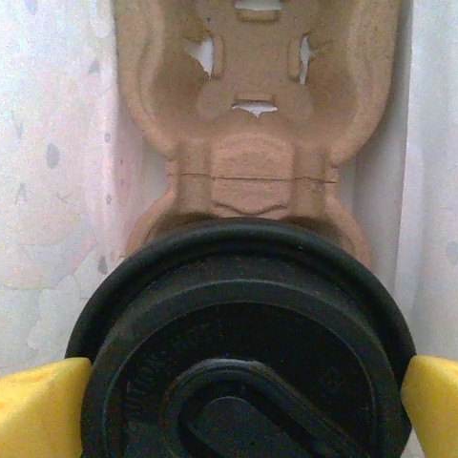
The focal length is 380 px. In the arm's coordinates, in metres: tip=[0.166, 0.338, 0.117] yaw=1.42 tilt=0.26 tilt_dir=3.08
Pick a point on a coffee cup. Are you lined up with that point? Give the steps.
Coffee cup: at (244, 353)
Spot straight below the gripper: (251, 374)
Error right in the image ≈ -0.002 m
Error up in the image ≈ 0.006 m
Image right, in the arm's axes = (cos(yaw), sin(yaw)) = (cos(1.42), sin(1.42)) = (0.150, 0.989)
Image up, in the arm's axes = (-sin(yaw), cos(yaw)) = (-0.989, 0.150)
Move = error right * image right + error up * image up = -0.002 * (0.150, 0.989) + 0.006 * (-0.989, 0.150) = (-0.006, -0.001) m
New position = tip + move = (0.166, 0.338) + (-0.006, -0.001) = (0.160, 0.337) m
Distance to move = sqrt((-0.006)^2 + (-0.001)^2) = 0.006 m
Lined up (within 0.02 m)? 0.006 < 0.02, so yes
